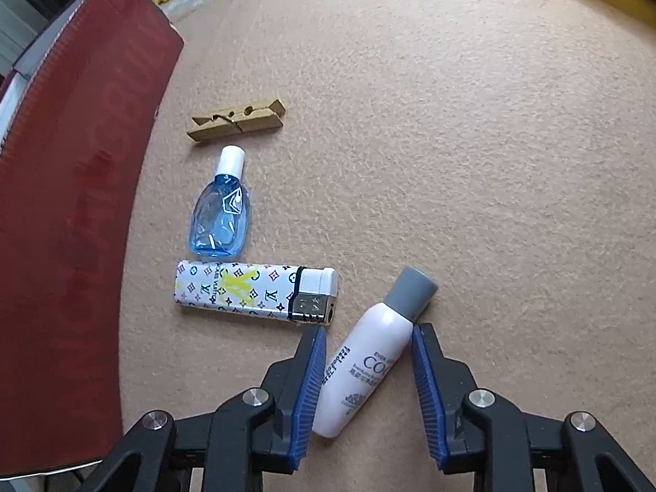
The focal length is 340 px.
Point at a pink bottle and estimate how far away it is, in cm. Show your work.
Position in the image: (371, 358)
Edges: (347, 336), (390, 370)
Span in the image = sqrt((390 - 347)^2 + (370 - 336)^2) = 55 px
True span ≈ 2.0 cm
Distance = focal length * true span / span in the image = 340 * 2.0 / 55 = 12.4 cm
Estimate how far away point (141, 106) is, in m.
0.180
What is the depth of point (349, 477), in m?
0.121
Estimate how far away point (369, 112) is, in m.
0.159
